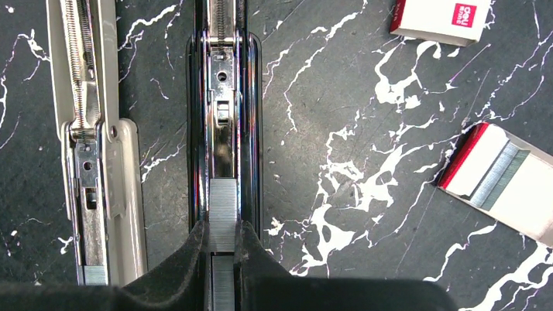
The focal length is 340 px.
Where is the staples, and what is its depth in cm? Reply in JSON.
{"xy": [223, 199], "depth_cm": 15.4}
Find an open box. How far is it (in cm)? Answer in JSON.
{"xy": [510, 182], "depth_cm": 17.2}
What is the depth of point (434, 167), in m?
0.18
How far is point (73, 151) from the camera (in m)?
0.15
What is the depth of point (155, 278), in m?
0.08
